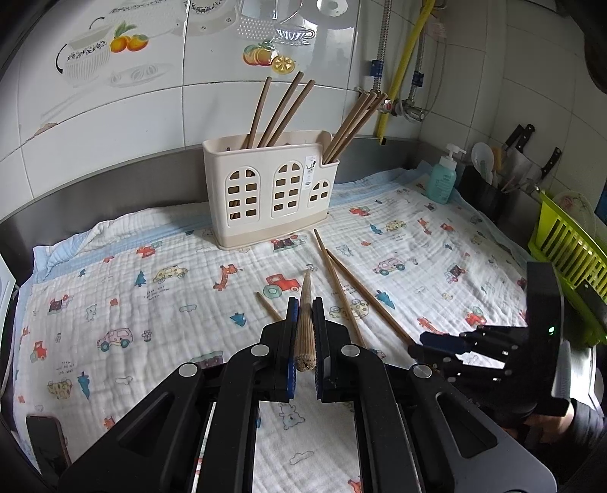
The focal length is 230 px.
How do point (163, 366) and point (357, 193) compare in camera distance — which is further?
point (357, 193)

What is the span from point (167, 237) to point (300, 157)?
23.3cm

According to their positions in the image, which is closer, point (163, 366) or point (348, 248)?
point (163, 366)

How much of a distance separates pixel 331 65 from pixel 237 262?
1.352 ft

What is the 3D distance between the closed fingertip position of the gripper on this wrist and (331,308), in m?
0.14

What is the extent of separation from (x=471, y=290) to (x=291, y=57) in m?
0.50

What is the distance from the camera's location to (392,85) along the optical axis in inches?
17.41

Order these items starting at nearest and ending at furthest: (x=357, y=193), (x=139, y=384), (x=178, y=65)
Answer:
(x=139, y=384)
(x=178, y=65)
(x=357, y=193)

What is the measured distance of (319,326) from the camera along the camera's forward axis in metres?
0.10

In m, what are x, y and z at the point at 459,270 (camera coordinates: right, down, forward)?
(0.259, 0.044, 0.334)

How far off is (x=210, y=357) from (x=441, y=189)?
60.0cm

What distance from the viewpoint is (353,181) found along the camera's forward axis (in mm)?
556

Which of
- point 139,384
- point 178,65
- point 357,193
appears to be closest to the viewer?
point 139,384

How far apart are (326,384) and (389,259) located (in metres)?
0.30

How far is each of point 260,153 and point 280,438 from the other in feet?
0.95

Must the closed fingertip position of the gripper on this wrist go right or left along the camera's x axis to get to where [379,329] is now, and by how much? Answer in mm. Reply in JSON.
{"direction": "right", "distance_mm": 83}

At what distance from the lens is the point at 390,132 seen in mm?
554

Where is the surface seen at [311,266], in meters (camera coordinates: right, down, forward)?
(0.007, 0.028, 0.311)

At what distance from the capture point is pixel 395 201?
1.599 feet

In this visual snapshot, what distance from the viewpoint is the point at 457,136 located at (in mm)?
512

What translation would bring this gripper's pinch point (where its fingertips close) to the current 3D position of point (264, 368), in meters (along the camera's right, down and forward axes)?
(-0.014, 0.008, -0.058)

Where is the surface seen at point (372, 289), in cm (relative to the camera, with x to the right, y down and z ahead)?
(8.4, 5.7, 28.4)

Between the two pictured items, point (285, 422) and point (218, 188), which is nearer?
point (285, 422)

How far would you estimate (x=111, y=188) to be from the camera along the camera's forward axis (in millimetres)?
273

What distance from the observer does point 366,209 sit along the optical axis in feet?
1.47

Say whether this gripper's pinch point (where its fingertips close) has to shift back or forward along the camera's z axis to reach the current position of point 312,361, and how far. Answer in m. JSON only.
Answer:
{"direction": "back", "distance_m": 0.053}

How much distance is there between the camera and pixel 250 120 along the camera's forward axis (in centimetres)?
36.8
